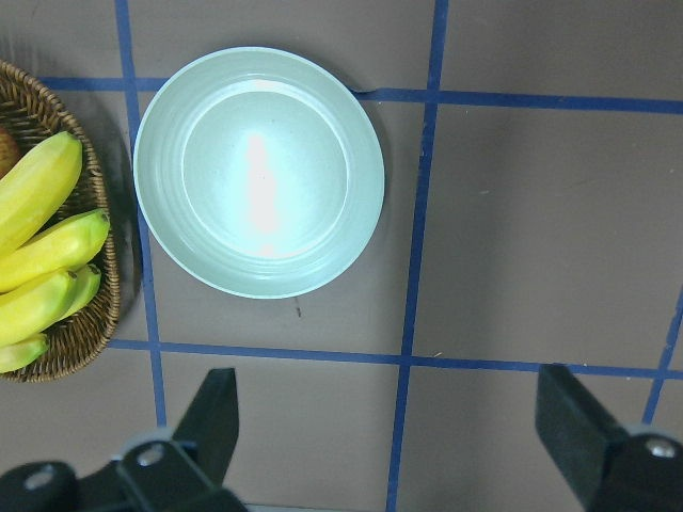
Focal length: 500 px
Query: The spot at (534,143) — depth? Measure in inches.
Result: 15.6 inches or so.
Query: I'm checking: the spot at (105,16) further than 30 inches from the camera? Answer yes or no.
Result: No.
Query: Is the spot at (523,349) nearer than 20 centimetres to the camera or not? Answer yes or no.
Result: No.
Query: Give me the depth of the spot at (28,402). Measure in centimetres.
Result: Depth: 50.2 centimetres.
